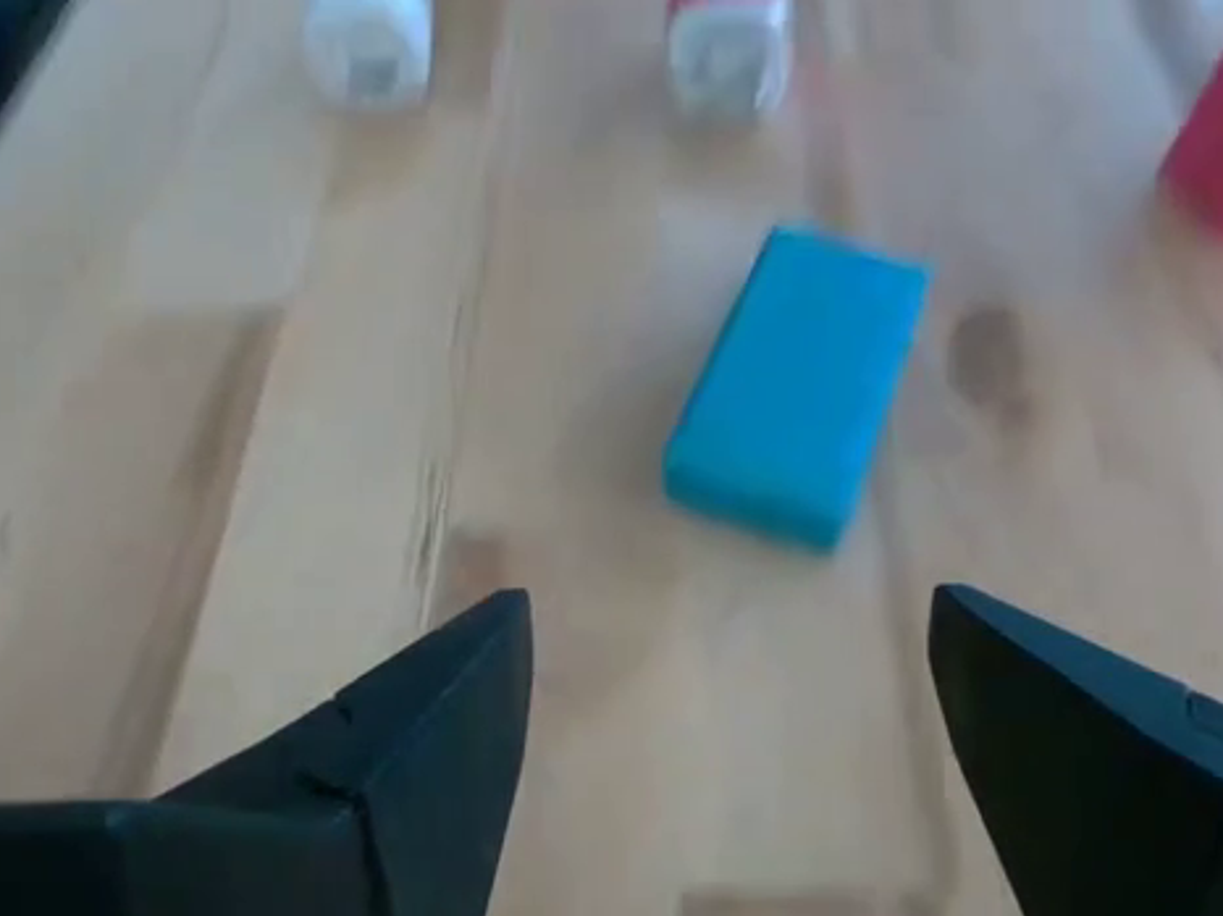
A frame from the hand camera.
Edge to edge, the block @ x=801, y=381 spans 3.5 centimeters.
